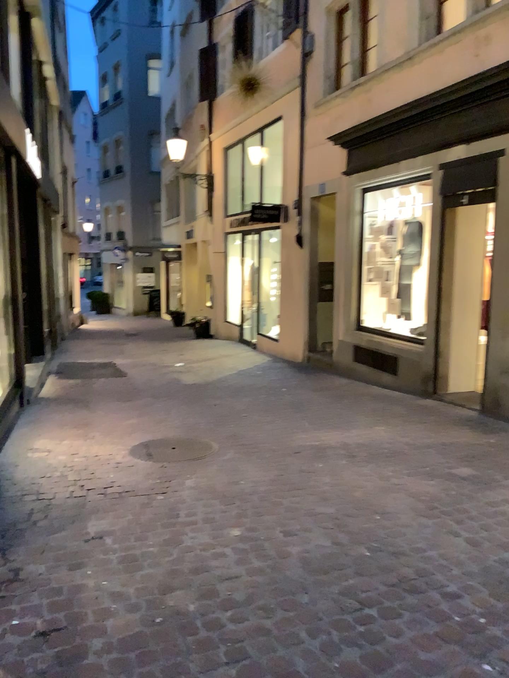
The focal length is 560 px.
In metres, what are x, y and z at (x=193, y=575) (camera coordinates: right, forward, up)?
(-0.27, 2.54, -1.10)

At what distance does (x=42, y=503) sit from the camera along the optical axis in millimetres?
3309

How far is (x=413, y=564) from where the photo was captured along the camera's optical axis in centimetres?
264

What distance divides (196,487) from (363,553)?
50.5 inches

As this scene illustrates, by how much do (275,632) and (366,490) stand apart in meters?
1.60

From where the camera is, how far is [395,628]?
2.16m

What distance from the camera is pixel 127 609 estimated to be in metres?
2.27

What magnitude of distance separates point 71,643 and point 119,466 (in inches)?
78.8

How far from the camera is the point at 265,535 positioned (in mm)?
2945

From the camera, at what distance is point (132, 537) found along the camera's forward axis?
2.89 m

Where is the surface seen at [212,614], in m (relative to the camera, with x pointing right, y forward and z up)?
(-0.17, 2.25, -1.13)

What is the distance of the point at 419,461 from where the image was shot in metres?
4.15

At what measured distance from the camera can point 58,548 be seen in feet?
9.06

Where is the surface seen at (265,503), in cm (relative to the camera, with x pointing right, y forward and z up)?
(7, 338, -103)

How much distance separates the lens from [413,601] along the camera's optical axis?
2.34m
